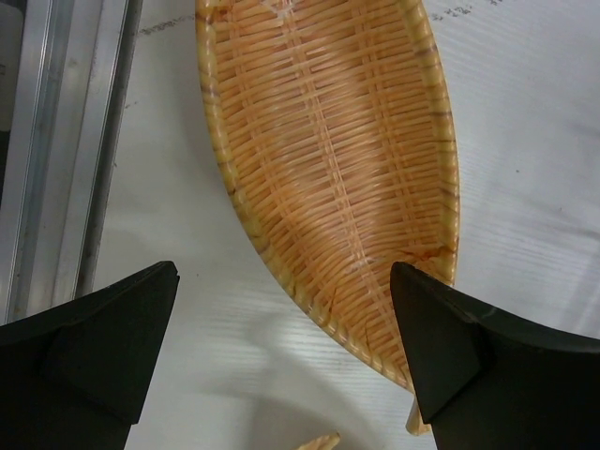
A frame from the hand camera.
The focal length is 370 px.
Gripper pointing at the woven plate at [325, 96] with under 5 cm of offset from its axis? Yes
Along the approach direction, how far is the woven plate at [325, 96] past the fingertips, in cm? 7.6 cm
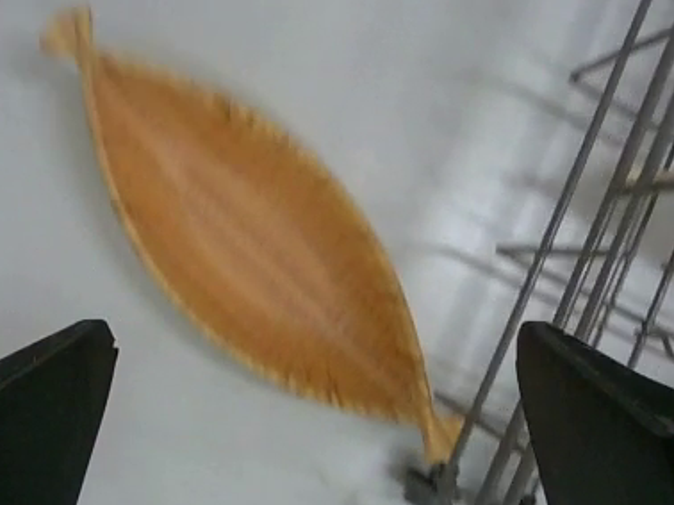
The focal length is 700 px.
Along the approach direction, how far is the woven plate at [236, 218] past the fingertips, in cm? 17.7 cm
